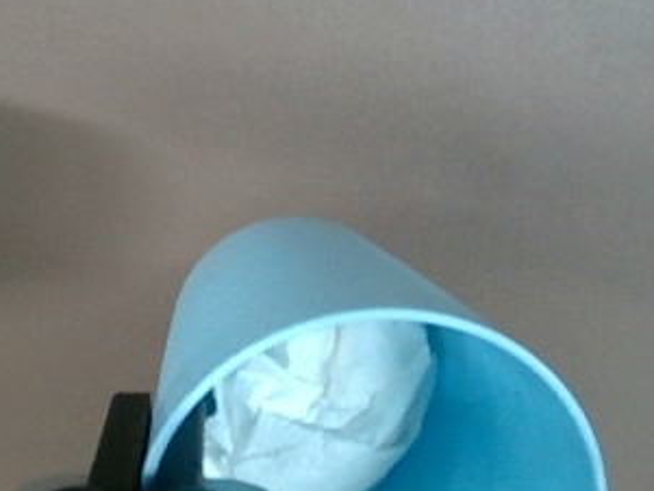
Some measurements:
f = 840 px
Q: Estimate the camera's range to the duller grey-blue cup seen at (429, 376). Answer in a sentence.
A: As far as I can tell, the duller grey-blue cup seen at (429, 376) is 8 inches from the camera.
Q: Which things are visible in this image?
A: A blue cup-like container, crumpled white tissue or paper, and part of a dark gripper.
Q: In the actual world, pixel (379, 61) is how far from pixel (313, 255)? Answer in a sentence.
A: The distance from pixel (379, 61) to pixel (313, 255) is 5 inches.
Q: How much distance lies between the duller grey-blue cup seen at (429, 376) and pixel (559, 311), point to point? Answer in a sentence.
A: The duller grey-blue cup seen at (429, 376) and pixel (559, 311) are 7 inches apart.
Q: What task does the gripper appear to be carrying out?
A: The gripper appears to be grasping or handling the container by its rim.
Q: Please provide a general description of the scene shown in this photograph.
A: A light blue, cup-shaped container is tilted so that its open rim faces the camera, and a crumpled white material resembling tissue or paper is inside it. Dark parts of a gripper are visible at the lower left, by the rim of the container. The background is a plain, brownish-grey surface with soft shadows.
